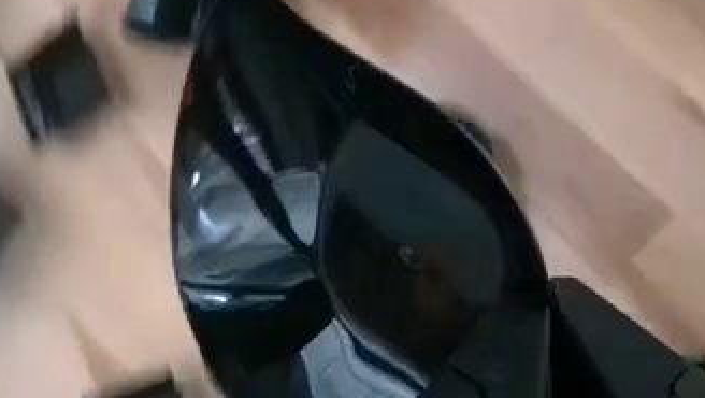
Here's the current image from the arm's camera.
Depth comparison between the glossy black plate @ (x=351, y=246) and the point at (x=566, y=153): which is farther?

The point at (x=566, y=153)

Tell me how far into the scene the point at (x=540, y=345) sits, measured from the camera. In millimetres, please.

77 mm

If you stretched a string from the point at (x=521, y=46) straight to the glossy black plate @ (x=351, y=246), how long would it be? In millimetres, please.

230 mm

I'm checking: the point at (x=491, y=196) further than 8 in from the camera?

No

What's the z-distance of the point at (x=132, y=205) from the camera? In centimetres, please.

43.7 cm

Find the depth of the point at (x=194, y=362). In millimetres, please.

402 mm

